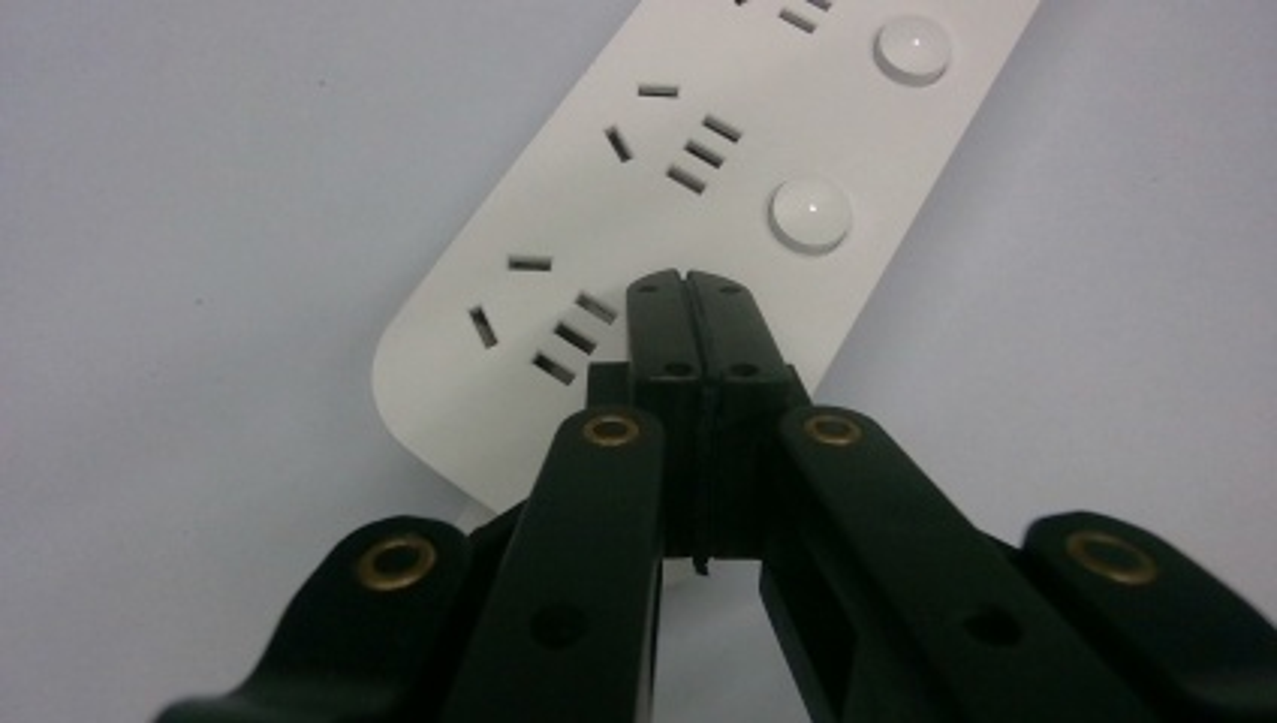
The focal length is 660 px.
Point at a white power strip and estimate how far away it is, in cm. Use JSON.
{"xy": [742, 146], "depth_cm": 12.8}
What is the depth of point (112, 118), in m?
0.16
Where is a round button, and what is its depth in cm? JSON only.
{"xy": [911, 46], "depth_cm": 13.3}
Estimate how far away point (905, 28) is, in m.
0.14
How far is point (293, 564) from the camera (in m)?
0.13
